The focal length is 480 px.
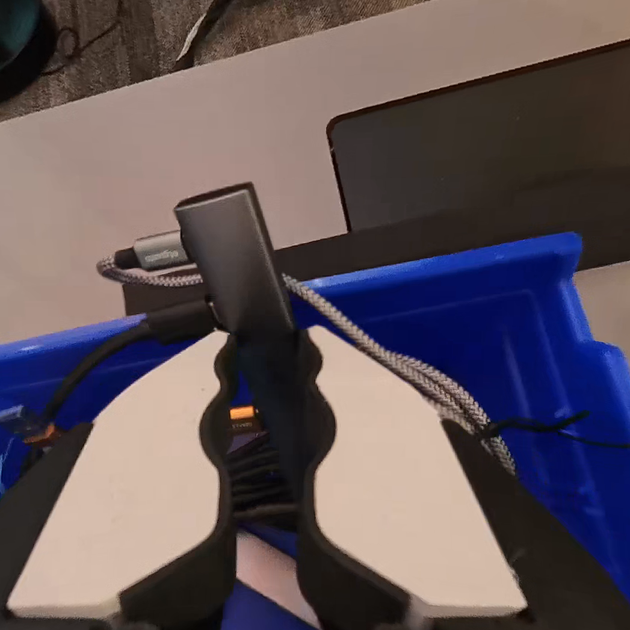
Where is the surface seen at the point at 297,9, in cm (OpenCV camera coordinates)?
(-6.1, -74.9, 133.0)

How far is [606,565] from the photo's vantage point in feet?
0.476

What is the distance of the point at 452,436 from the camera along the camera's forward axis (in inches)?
3.54

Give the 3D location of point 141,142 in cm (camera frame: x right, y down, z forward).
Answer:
(-11.0, -10.3, 30.6)

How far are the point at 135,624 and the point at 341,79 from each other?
310mm

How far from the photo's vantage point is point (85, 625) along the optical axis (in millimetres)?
53

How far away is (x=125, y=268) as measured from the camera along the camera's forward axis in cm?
13.6

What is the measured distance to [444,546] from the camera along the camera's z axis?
0.068m

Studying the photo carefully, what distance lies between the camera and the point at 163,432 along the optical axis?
3.39 inches

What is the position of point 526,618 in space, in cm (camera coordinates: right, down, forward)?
(2.6, 3.9, 6.0)

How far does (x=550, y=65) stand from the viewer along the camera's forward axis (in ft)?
0.977

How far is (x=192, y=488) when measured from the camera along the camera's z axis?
0.074 m

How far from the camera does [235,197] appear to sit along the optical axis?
0.121 meters
